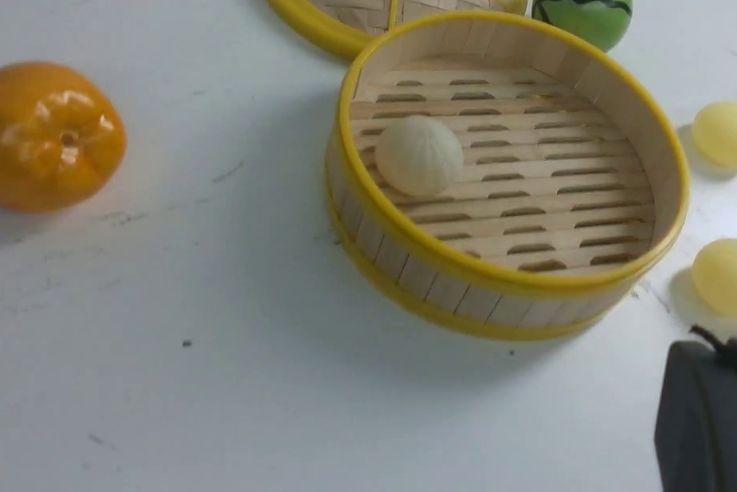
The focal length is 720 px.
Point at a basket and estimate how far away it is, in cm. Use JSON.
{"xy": [534, 195], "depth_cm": 45.0}
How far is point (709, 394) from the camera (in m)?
0.098
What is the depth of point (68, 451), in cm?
32.5
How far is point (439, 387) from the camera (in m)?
0.391
